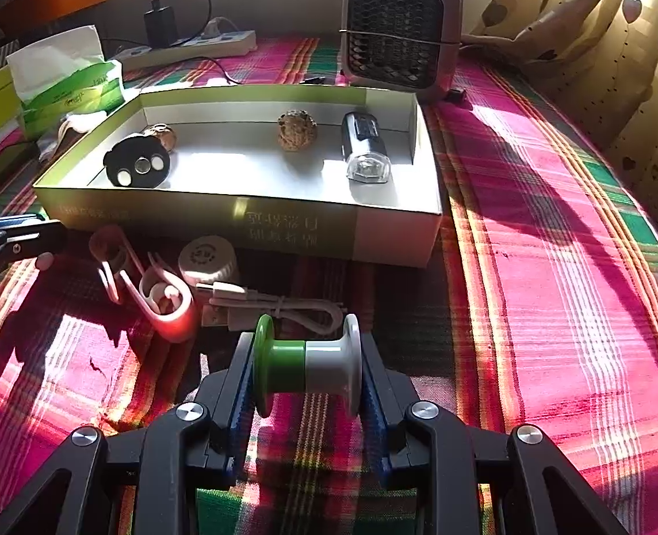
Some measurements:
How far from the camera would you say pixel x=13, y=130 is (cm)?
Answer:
34.3 cm.
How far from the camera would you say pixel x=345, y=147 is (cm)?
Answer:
22.5 cm.
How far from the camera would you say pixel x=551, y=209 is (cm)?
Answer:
21.1 cm.
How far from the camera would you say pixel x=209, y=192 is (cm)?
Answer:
15.1 cm.
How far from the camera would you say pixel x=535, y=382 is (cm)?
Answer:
13.2 cm.
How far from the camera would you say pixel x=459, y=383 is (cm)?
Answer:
13.4 cm.
